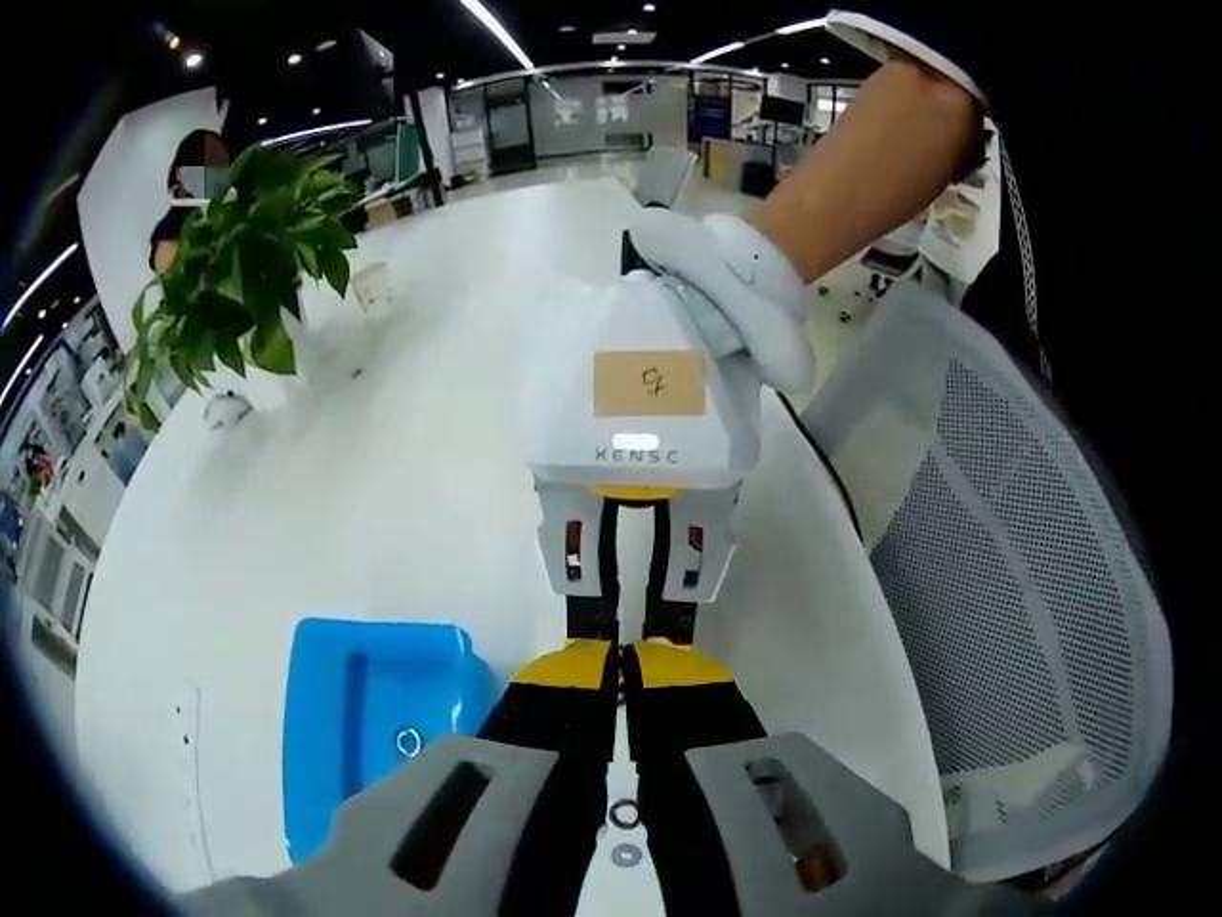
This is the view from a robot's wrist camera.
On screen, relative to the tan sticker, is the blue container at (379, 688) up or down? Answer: Down
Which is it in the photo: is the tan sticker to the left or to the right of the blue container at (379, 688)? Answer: Right
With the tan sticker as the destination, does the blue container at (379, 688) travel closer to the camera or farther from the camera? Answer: Closer
